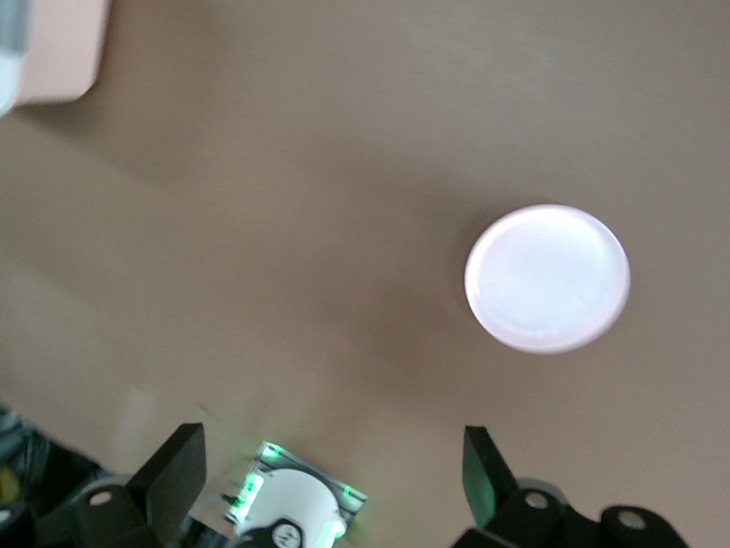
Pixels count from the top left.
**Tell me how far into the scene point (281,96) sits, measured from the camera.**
54.6 centimetres

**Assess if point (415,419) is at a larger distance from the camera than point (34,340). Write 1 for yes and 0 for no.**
0

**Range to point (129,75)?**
57.8 centimetres

